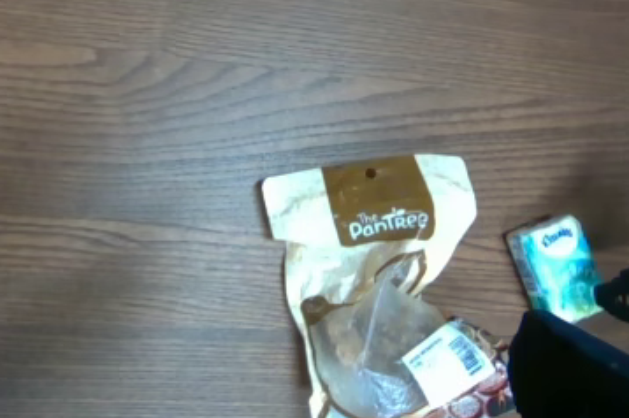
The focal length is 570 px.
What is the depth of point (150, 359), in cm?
39.6
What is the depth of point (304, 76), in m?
0.445
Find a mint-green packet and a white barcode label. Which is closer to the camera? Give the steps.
Mint-green packet: at (550, 248), depth ≈ 43.5 cm
White barcode label: at (448, 366), depth ≈ 36.7 cm
Compare the depths: 36.7 < 43.5
Closer to the camera: white barcode label
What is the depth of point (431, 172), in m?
0.409
